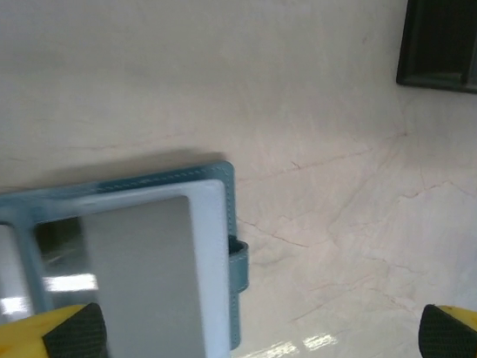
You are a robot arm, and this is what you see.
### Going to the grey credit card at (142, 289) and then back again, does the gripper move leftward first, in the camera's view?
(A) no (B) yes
B

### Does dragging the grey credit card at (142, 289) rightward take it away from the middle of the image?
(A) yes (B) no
B

